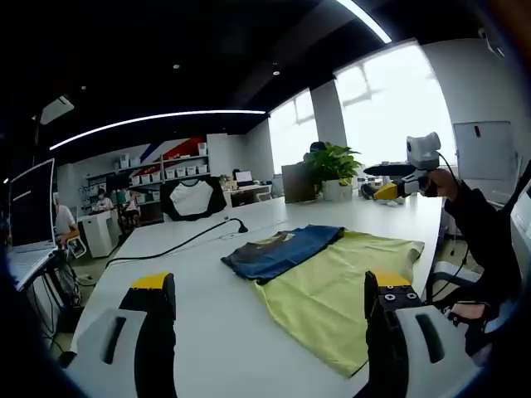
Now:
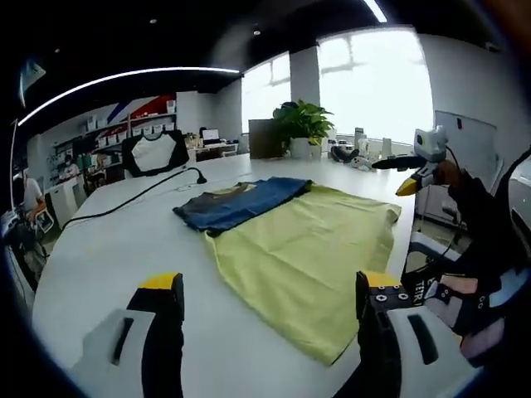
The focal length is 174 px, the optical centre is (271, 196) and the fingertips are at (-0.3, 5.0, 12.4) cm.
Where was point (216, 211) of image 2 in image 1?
[261, 261]
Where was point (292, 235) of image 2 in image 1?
[328, 280]
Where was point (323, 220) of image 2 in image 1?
[354, 266]
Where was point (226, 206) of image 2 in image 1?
[270, 256]
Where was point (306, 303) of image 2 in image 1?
[337, 333]
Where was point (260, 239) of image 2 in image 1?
[301, 285]
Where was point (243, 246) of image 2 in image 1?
[288, 292]
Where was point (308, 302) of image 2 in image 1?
[338, 332]
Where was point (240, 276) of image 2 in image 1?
[286, 315]
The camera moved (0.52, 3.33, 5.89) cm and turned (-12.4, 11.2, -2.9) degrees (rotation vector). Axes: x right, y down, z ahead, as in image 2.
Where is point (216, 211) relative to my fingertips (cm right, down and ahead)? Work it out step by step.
In image 1: (261, 261)
Lens distortion: too large to triangulate
Depth ≈ 33.3 cm
Right of the camera ≈ -11.0 cm
Down from the camera ≈ 2.8 cm
From the fingertips = (right, down, depth) - fingertips = (-11.0, 2.8, 33.3) - (-0.3, 5.0, 12.4) = (-10.7, -2.2, 20.9) cm
Would closing now pinch that exact spot? no
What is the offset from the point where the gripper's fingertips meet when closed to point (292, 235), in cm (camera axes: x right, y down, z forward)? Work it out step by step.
In image 1: (328, 280)
Lens distortion: too large to triangulate
Depth ≈ 26.3 cm
Right of the camera = (x - centre x) × depth / focal length = (292 - 271) × 26.3 / 174 = 3.2 cm
Down from the camera = (y - centre y) × depth / focal length = (235 - 196) × 26.3 / 174 = 5.9 cm
From the fingertips = (right, down, depth) - fingertips = (3.2, 5.9, 26.3) - (-0.3, 5.0, 12.4) = (3.5, 0.9, 13.9) cm
Would closing now pinch that exact spot? no
